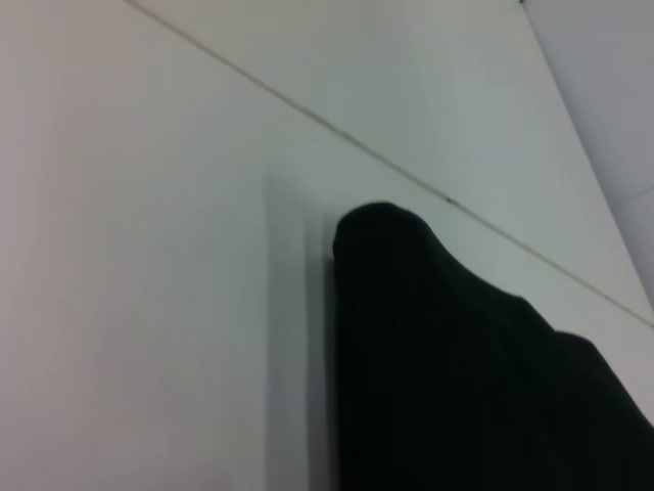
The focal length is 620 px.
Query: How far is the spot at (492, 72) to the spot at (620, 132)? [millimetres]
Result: 295 mm
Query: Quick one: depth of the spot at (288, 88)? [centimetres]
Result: 32.4 cm
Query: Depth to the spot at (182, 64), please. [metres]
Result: 0.265 m
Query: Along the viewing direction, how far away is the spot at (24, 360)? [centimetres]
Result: 16.0 cm
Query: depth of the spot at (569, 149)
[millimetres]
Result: 774 mm
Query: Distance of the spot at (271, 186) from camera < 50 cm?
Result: Yes
